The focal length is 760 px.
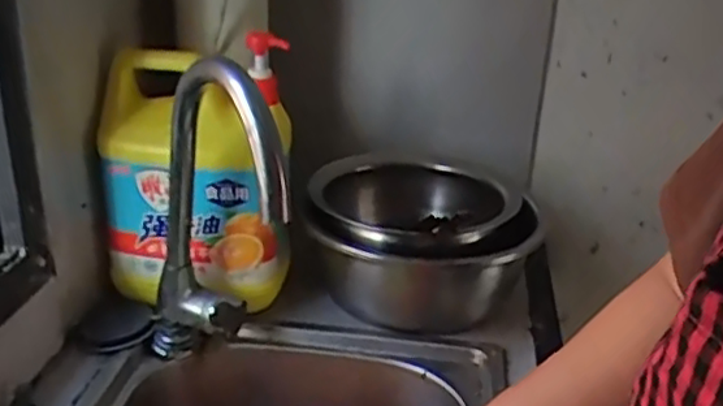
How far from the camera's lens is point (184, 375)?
800 millimetres

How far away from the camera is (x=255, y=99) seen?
0.600 m

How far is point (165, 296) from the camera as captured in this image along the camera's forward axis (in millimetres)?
806

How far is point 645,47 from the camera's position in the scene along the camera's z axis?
3.256 ft

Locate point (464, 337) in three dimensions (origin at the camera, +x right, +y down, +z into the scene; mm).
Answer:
(115, 149, 838)

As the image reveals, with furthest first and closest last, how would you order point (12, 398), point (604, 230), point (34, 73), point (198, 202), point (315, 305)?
point (604, 230) > point (315, 305) > point (198, 202) > point (12, 398) > point (34, 73)

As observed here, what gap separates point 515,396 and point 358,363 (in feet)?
1.334

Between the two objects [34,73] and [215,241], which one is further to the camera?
[215,241]

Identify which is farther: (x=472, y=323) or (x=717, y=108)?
(x=717, y=108)

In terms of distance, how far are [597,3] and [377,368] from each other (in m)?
0.545

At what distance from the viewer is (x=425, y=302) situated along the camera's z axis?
0.845m

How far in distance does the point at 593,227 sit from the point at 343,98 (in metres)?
0.429

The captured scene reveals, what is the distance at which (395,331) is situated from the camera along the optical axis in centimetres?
85.0

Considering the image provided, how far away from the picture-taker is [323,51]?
95.3cm

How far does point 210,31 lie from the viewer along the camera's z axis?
856 mm

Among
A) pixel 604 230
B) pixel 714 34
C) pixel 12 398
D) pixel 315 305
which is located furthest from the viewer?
pixel 604 230

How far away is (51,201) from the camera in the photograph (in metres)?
0.741

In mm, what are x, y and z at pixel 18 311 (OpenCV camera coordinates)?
(-315, 100, 695)

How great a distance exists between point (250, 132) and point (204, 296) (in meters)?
0.273

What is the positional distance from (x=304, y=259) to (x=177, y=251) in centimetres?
16.5

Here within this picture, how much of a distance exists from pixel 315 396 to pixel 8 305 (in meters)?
0.313

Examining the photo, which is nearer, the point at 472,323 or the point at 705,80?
the point at 472,323

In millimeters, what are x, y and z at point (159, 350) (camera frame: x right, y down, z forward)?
(-218, 159, 817)
